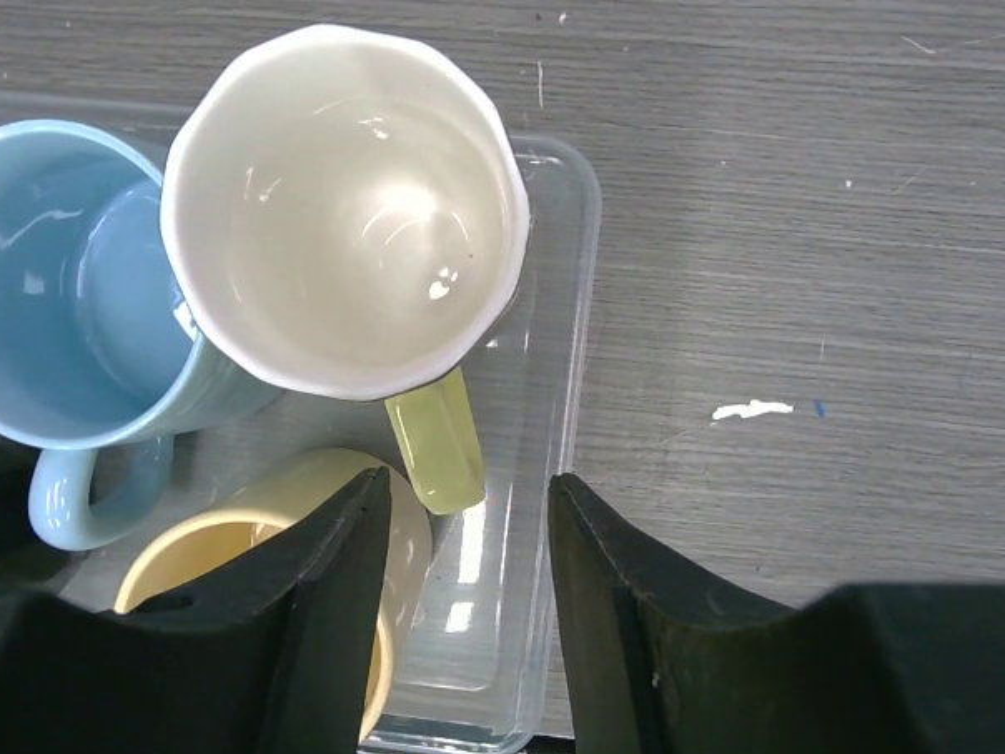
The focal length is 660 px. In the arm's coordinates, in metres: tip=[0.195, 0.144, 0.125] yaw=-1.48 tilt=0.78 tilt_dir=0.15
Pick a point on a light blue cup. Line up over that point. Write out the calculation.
Light blue cup: at (80, 353)
Where the gripper would land: (473, 470)
Error right in the image ≈ -0.156 m
Error up in the image ≈ 0.029 m
Image right, in the arm's axes = (cos(yaw), sin(yaw)) = (cos(-1.48), sin(-1.48)) = (0.091, -0.996)
Image up, in the arm's axes = (-sin(yaw), cos(yaw)) = (0.996, 0.091)
Move = error right × image right + error up × image up = -0.156 × (0.091, -0.996) + 0.029 × (0.996, 0.091) = (0.015, 0.158) m
Target = tip + move = (0.195, 0.144) + (0.015, 0.158) = (0.210, 0.302) m
Distance to move = √(0.015² + 0.158²) = 0.159 m
Lined up to begin with (within 0.02 m)? 0.159 ≥ 0.02, so no
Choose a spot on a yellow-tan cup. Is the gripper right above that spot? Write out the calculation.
Yellow-tan cup: at (258, 506)
Where the gripper would land: (473, 470)
Error right in the image ≈ -0.058 m
Error up in the image ≈ -0.012 m
Image right, in the arm's axes = (cos(yaw), sin(yaw)) = (cos(-1.48), sin(-1.48)) = (0.091, -0.996)
Image up, in the arm's axes = (-sin(yaw), cos(yaw)) = (0.996, 0.091)
Move = error right × image right + error up × image up = -0.058 × (0.091, -0.996) + (-0.012) × (0.996, 0.091) = (-0.017, 0.057) m
Target = tip + move = (0.195, 0.144) + (-0.017, 0.057) = (0.178, 0.201) m
Distance to move = √((-0.017)² + 0.057²) = 0.059 m
Lined up (within 0.02 m)? 0.059 ≥ 0.02, so no
